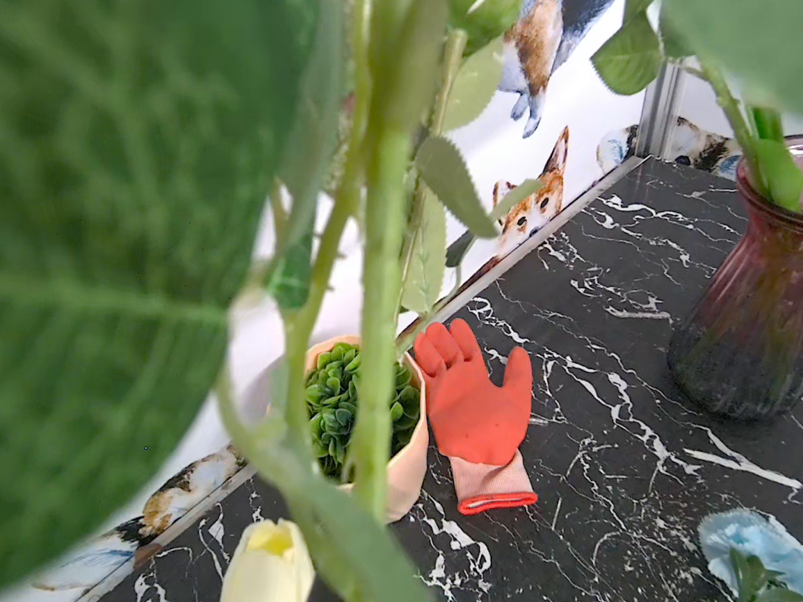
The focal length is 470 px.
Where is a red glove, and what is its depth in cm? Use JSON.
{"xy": [478, 414], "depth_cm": 45.5}
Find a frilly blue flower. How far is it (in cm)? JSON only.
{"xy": [751, 533], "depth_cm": 31.5}
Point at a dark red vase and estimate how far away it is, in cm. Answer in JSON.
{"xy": [742, 353], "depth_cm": 36.8}
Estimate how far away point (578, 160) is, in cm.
64.9
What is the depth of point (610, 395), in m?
0.46
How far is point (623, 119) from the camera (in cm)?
67.1
